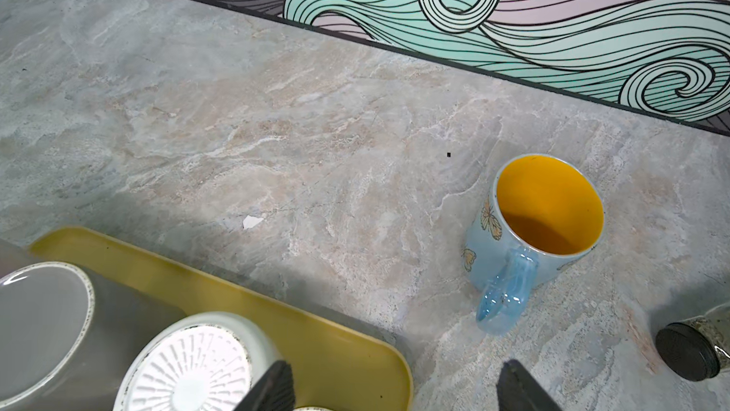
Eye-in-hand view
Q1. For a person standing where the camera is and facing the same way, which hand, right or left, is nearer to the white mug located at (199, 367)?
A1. left

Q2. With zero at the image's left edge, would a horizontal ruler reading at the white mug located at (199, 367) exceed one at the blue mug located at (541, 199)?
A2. no

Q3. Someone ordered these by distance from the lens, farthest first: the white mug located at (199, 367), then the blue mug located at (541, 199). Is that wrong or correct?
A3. wrong

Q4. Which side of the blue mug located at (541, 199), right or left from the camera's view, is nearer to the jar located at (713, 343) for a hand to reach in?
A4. right

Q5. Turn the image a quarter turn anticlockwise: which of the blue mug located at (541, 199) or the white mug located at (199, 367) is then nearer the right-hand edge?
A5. the white mug

